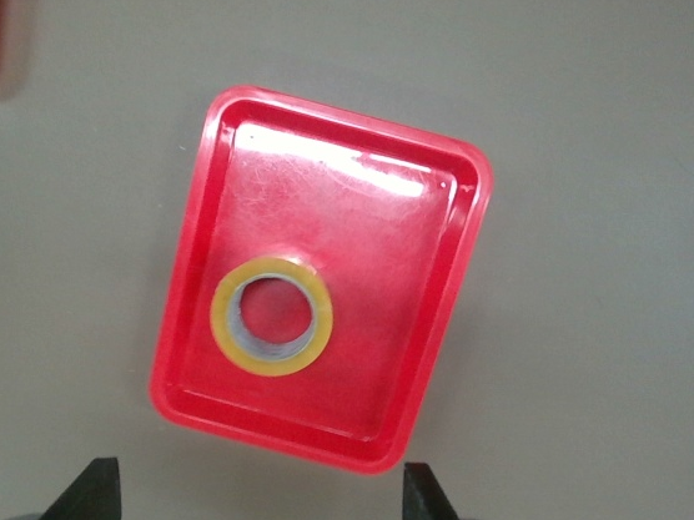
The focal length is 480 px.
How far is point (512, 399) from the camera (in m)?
0.492
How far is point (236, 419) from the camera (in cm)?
49.9
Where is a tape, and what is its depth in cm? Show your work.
Position in the image: (265, 358)
Endpoints: (211, 316), (332, 316)
Size in pixels = 332 - 211 = 121 px
True size: about 11.6 cm
Distance from the camera = focal length * true size / size in pixels = 480 * 11.6 / 121 = 46.0 cm
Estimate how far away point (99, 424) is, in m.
0.525
